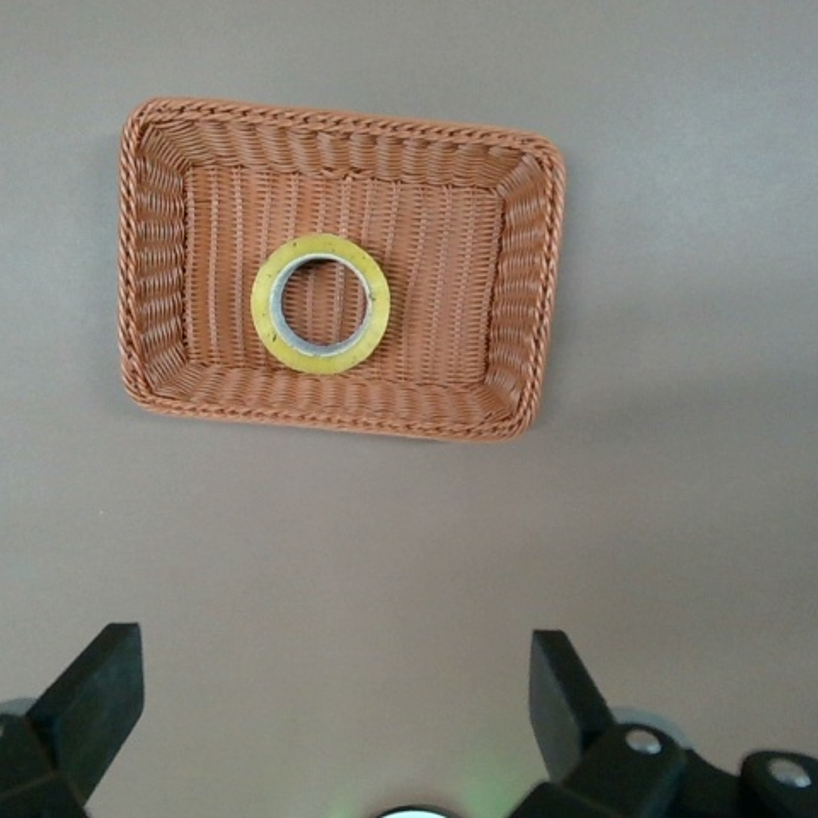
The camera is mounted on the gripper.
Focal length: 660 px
### Give me a length estimate for the brown basket.
(A) 34 cm
(B) 12 cm
(C) 58 cm
(D) 21 cm
A

### Any idea how wide the brown basket is?
(A) 85 cm
(B) 13 cm
(C) 46 cm
(D) 25 cm
D

### From where this photo was taken, how far away is the brown basket?
(A) 57 cm
(B) 28 cm
(C) 14 cm
(D) 115 cm
A

